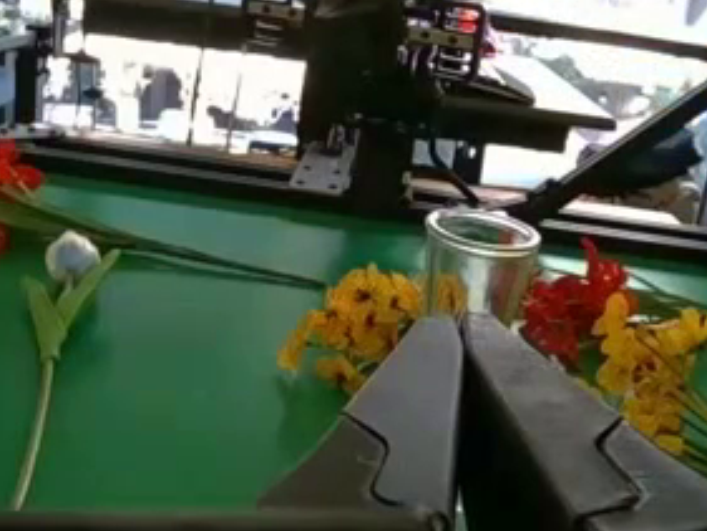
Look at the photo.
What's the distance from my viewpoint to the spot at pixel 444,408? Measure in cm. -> Roughly 8 centimeters.
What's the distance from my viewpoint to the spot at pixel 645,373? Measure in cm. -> Roughly 47 centimeters.
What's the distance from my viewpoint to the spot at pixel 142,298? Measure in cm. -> Roughly 57 centimeters.
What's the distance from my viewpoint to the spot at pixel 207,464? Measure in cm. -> Roughly 42 centimeters.
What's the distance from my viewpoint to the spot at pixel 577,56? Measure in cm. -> Roughly 351 centimeters.
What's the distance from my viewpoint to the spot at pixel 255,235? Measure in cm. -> Roughly 71 centimeters.
